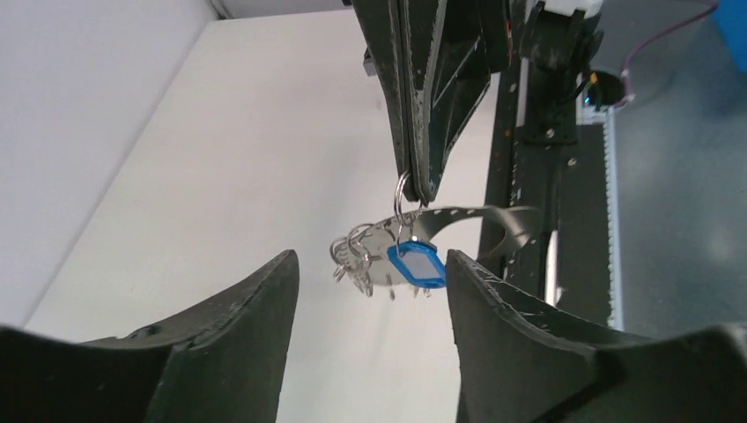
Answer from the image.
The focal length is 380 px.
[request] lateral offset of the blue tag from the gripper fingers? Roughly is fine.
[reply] Right by 2 centimetres
